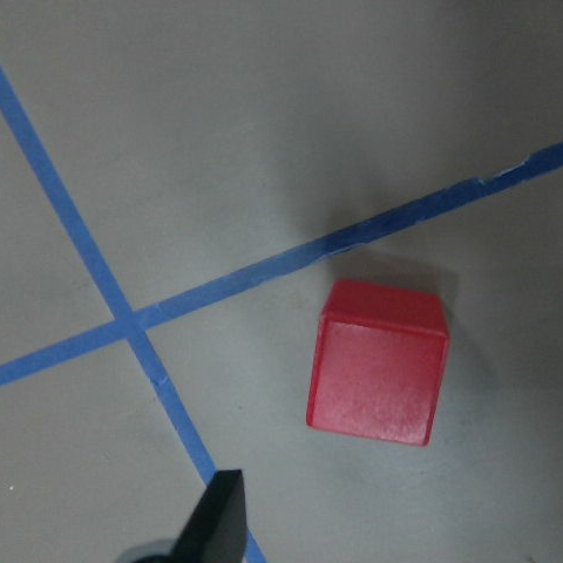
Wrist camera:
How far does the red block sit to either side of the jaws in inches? I'd say 0.2 inches left.
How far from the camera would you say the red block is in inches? The depth is 8.1 inches.
